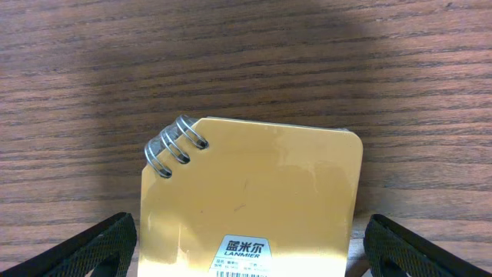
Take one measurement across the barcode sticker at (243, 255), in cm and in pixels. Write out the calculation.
Real size ≈ 2.1 cm
Endpoints: (215, 255), (270, 255)
Size in pixels = 270 − 215 = 55 px
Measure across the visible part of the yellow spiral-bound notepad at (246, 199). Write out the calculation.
Real size ≈ 7.8 cm
Endpoints: (141, 195), (353, 204)
Size in pixels = √((353 − 141)² + (204 − 195)²) = 212 px
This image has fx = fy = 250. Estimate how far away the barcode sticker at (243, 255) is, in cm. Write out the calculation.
Depth = focal length × real size / size in pixels = 250 × 2.1 / 55 = 9.5 cm
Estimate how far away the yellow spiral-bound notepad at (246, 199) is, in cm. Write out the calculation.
Depth = focal length × real size / size in pixels = 250 × 7.8 / 212 = 9.2 cm
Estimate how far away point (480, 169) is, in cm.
10.1
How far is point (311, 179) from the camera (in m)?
0.09
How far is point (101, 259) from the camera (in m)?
0.07
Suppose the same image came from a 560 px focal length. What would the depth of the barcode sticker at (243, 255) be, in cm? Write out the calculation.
Depth = focal length × real size / size in pixels = 560 × 2.1 / 55 = 21.4 cm
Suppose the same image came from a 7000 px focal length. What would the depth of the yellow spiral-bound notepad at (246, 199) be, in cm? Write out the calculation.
Depth = focal length × real size / size in pixels = 7000 × 7.8 / 212 = 257.5 cm
